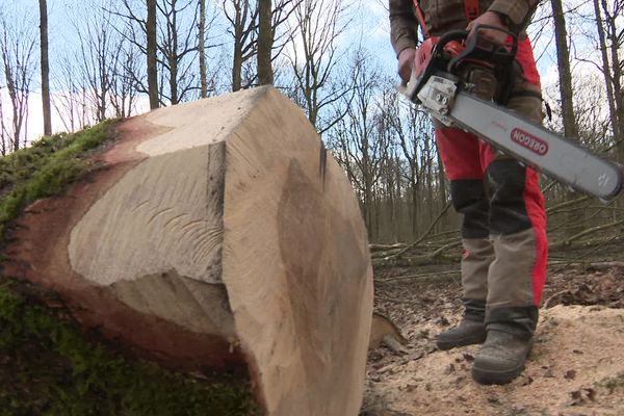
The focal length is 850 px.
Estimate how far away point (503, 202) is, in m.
2.548
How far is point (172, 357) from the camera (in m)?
1.786
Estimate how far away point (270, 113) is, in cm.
194.2
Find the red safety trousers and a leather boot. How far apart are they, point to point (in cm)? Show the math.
Red safety trousers: at (498, 209), depth ~ 256.1 cm
Leather boot: at (504, 344), depth ~ 251.3 cm
Gap across the image ~ 40.0 cm
Depth gap = 256.1 - 251.3 = 4.8 cm
Straight-line distance = sqrt(gap across the image**2 + depth gap**2) = sqrt(40.0**2 + 4.8**2) = 40.3 cm
